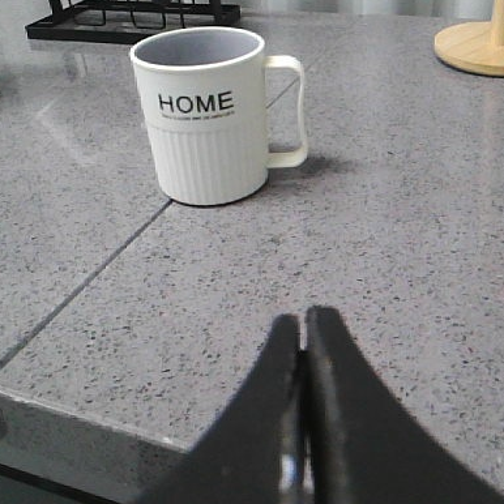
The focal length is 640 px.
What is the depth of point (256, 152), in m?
0.414
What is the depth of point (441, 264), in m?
0.356
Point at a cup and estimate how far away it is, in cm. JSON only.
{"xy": [201, 76], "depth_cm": 36.8}
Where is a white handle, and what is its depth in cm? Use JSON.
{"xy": [287, 158], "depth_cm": 44.0}
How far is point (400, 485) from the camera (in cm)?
6.4
